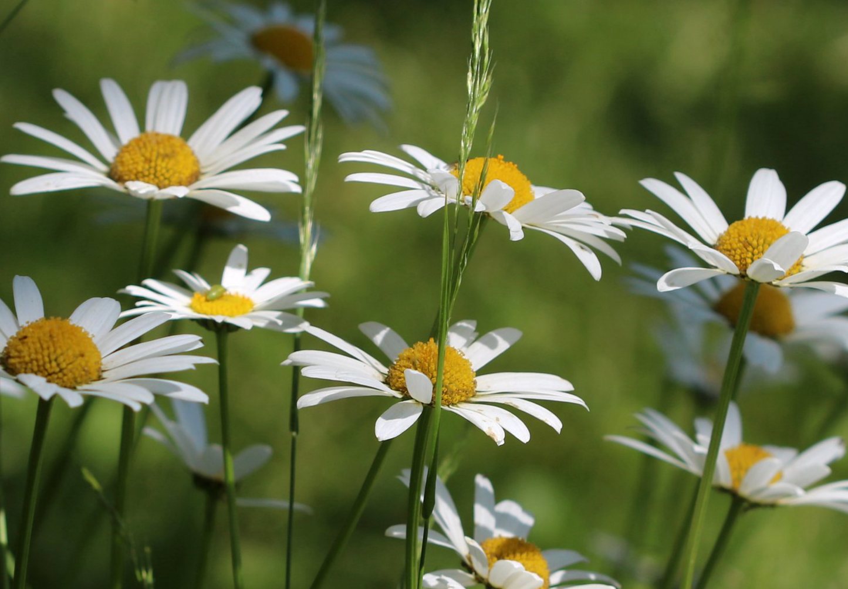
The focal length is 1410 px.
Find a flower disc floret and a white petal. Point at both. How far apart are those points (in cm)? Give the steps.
Flower disc floret: pixel (156, 161), depth: about 25.0 cm
White petal: pixel (766, 196), depth: about 25.3 cm
Difference in the image plane: about 10.9 cm
Depth difference = 25.3 - 25.0 = 0.3 cm
Straight-line distance = sqrt(difference in the image plane^2 + depth difference^2) = sqrt(10.9^2 + 0.3^2) = 10.9 cm
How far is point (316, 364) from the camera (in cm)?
21.3
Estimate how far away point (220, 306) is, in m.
0.236
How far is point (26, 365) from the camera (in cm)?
20.8
